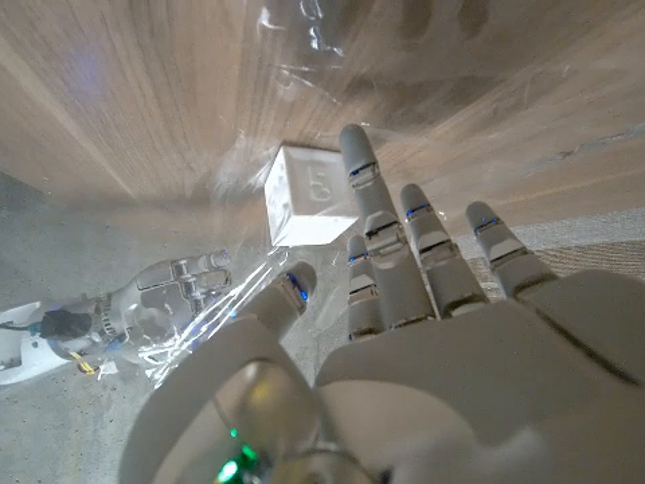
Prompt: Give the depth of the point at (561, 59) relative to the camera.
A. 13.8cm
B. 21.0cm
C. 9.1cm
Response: A

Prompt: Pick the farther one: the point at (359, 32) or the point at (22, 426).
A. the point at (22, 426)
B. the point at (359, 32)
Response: A

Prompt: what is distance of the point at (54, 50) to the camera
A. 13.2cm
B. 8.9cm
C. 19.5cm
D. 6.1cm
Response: A

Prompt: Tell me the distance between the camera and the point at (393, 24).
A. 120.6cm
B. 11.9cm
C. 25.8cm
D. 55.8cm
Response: B

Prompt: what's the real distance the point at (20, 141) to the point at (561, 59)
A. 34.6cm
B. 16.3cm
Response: A

